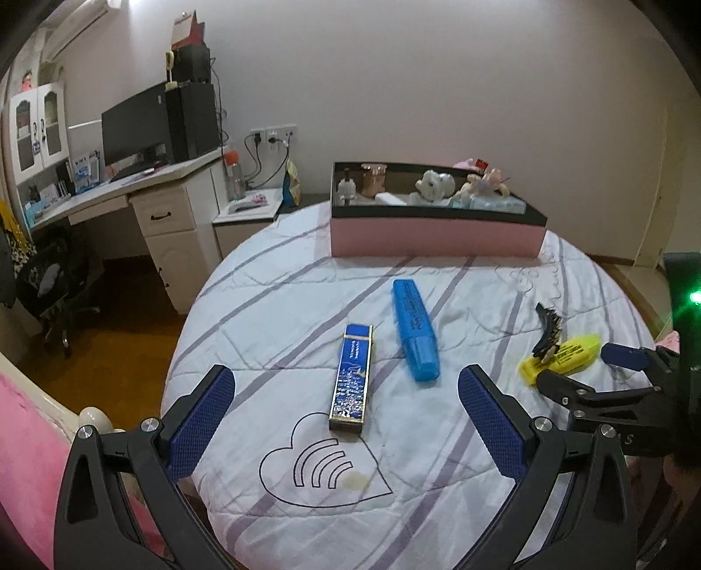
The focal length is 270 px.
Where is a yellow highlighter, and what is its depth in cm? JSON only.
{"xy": [565, 358], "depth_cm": 15.4}
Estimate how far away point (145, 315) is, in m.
1.213
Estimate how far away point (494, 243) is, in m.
0.282
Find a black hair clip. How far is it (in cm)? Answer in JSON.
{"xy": [546, 327], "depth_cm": 17.9}
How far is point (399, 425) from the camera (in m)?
0.140
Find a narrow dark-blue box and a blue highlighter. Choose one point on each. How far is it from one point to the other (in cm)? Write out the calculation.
Narrow dark-blue box: pixel (352, 377), depth ≈ 15.6 cm
Blue highlighter: pixel (415, 323), depth ≈ 19.0 cm
Difference in the image plane ≈ 5.5 cm
Depth difference = 19.0 - 15.6 = 3.4 cm
Distance = √(difference in the image plane² + depth difference²) = √(5.5² + 3.4²) = 6.5 cm
